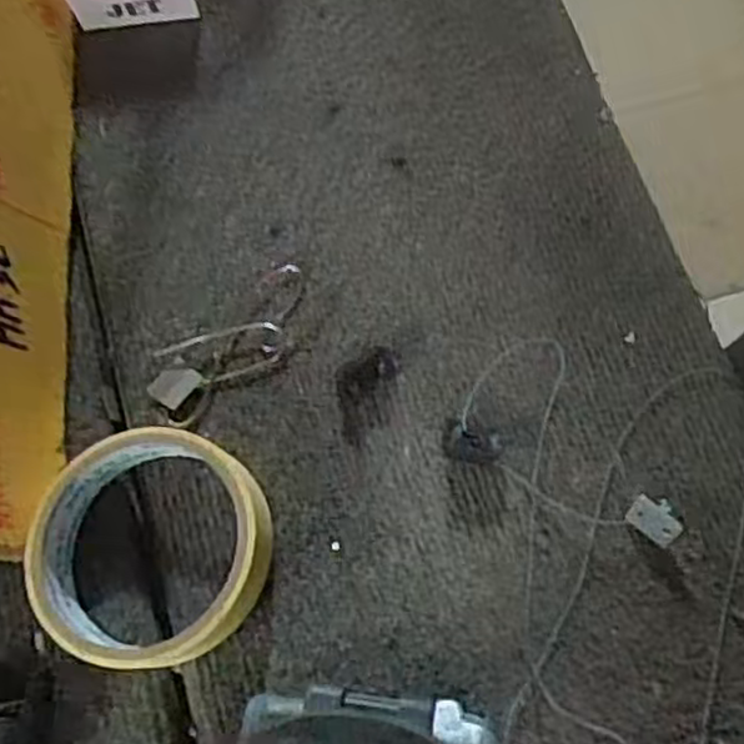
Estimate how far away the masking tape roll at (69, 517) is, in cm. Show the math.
Endpoints: (24, 548), (273, 548)
True size ≈ 9.6 cm
Size in the image = 273 - 24 = 249 px
Focal length ≈ 870 px
Depth = focal length * true size / size in the image = 870 * 9.6 / 249 = 33.5 cm
